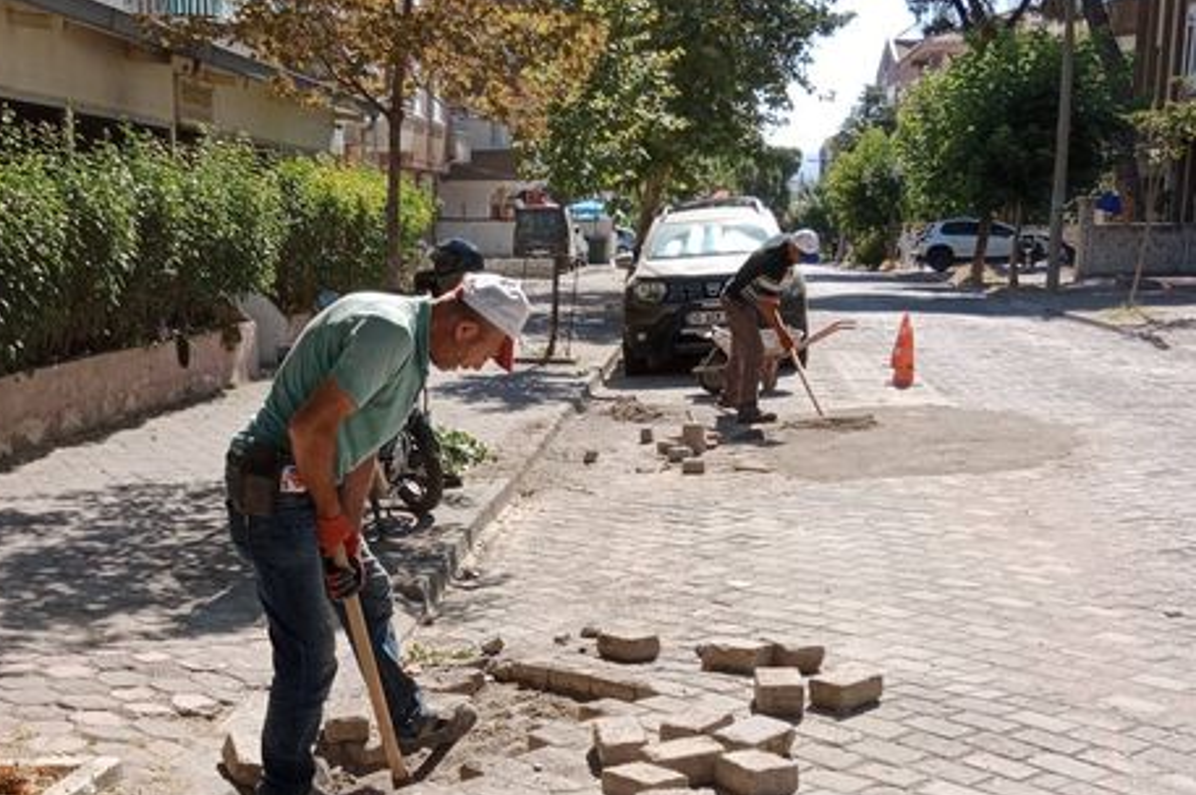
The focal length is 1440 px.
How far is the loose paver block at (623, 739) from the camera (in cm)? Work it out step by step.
Opposite edges: (591, 742), (648, 742)
True size ≈ 18.1 cm
Size in pixels = 648 - 591 = 57 px
Distance = focal length * true size / size in pixels = 1440 * 18.1 / 57 = 457.3 cm
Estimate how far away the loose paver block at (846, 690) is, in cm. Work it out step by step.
Opposite edges: (808, 696), (884, 686)
True size ≈ 27.9 cm
Size in pixels = sqrt((884 - 808)^2 + (696 - 686)^2) = 77 px
Distance = focal length * true size / size in pixels = 1440 * 27.9 / 77 = 521.8 cm
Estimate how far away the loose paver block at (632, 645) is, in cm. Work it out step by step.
Opposite edges: (596, 647), (660, 647)
True size ≈ 26.0 cm
Size in pixels = 660 - 596 = 64 px
Distance = focal length * true size / size in pixels = 1440 * 26.0 / 64 = 585.0 cm
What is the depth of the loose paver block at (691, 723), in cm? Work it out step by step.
Opposite edges: (658, 726), (733, 717)
True size ≈ 24.7 cm
Size in pixels = sqrt((733 - 658)^2 + (726 - 717)^2) = 76 px
Distance = focal length * true size / size in pixels = 1440 * 24.7 / 76 = 468.0 cm
